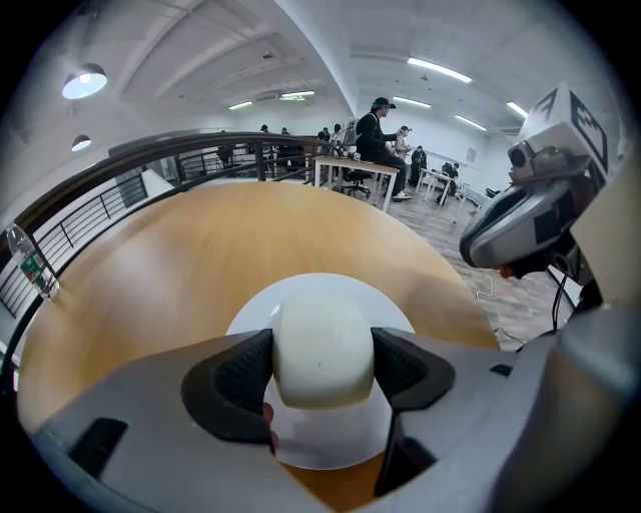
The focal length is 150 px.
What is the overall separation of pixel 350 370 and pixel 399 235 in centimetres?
24.7

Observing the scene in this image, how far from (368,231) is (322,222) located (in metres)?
0.082

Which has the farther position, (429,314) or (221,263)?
(221,263)

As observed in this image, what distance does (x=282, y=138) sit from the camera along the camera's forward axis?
3.704 feet

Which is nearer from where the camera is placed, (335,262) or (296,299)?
(296,299)

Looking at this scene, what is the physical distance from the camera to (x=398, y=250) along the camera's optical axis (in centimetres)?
21.5

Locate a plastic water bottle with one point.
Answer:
[29, 264]

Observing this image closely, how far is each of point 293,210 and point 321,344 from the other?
0.274m

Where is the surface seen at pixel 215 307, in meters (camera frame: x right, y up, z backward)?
(-0.101, -0.049, -0.124)

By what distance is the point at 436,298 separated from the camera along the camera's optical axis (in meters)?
0.148

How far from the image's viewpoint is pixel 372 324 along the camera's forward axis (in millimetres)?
122

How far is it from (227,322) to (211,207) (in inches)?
12.32

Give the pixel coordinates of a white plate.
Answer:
(330, 441)

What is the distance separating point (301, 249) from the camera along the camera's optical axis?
201mm

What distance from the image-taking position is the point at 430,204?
3329 millimetres

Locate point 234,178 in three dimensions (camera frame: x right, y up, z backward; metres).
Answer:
(-2.697, 2.417, -4.076)

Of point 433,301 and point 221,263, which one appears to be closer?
point 433,301

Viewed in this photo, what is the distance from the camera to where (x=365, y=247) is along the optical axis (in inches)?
8.44

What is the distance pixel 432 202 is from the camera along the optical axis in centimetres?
353.5
